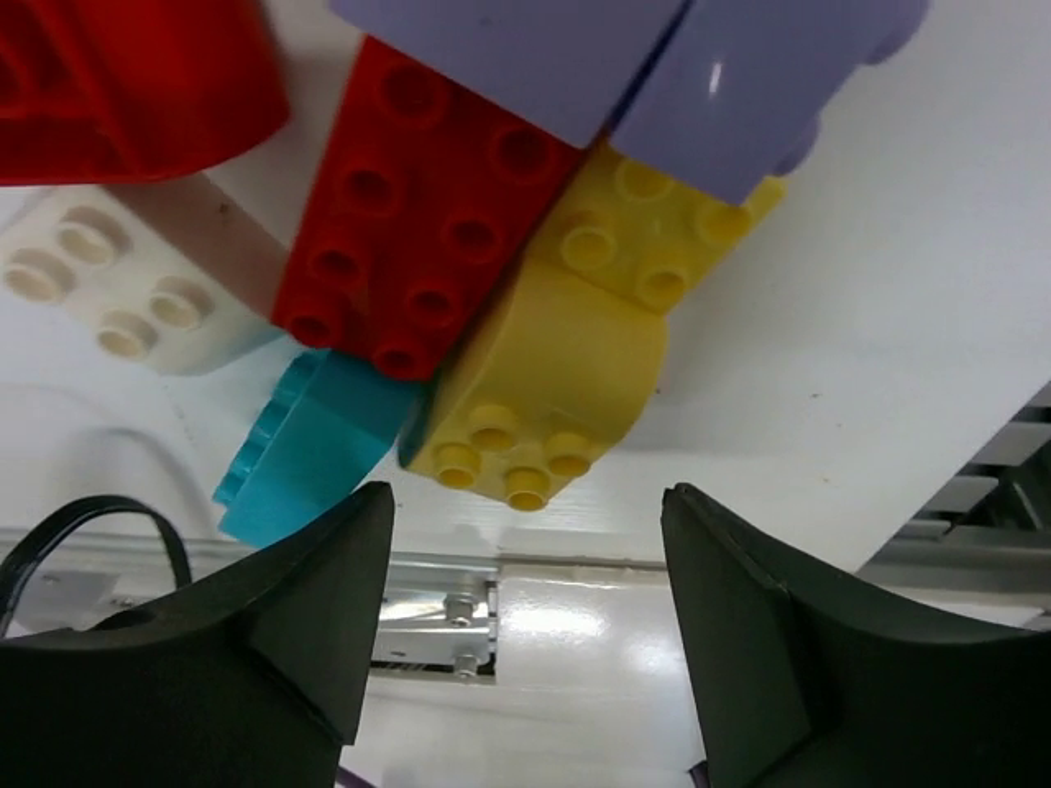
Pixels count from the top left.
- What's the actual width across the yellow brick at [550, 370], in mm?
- Around 33 mm.
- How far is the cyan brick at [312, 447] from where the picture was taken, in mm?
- Around 127 mm.
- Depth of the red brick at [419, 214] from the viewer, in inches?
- Around 3.9 in.
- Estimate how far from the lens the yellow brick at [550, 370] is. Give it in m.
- Around 0.109 m.
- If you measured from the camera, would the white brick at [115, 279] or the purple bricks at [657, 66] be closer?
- The purple bricks.
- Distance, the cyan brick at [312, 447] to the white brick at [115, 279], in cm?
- Around 4.5 cm.
